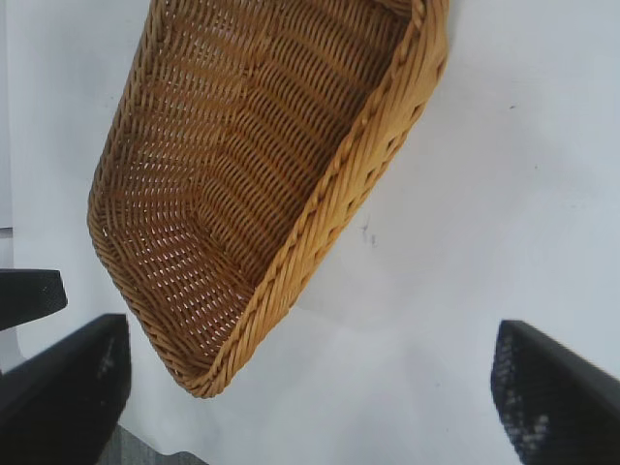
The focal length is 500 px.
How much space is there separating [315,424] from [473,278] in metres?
0.166

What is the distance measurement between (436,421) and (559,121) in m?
0.184

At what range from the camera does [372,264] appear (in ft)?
1.032

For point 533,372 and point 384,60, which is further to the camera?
point 384,60

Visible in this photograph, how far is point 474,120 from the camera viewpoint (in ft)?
0.874

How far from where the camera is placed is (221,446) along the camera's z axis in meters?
0.428

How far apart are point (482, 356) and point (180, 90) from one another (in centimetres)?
26.6

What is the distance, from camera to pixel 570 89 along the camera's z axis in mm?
238

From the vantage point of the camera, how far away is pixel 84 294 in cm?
55.2

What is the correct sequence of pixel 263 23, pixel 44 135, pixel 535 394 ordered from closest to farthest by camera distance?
pixel 535 394 → pixel 263 23 → pixel 44 135

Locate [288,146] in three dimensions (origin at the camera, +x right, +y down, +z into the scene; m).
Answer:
(-0.019, -0.055, 0.350)

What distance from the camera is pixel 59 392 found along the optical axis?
0.088 m

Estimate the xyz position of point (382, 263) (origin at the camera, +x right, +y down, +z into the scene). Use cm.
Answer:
(4.3, 2.5, 31.0)

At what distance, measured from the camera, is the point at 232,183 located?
1.273ft

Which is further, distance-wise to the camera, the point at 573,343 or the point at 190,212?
the point at 190,212

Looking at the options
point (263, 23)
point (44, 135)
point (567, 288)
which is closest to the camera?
point (567, 288)

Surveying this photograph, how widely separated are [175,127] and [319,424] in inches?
9.54

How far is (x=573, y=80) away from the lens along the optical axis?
23.7 cm

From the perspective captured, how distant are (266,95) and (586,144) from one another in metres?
0.212

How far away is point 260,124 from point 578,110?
21.1cm

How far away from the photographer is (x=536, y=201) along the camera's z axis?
0.251 metres

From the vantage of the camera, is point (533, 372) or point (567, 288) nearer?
point (533, 372)

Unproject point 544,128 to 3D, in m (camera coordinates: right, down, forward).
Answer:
(0.115, -0.047, 0.246)
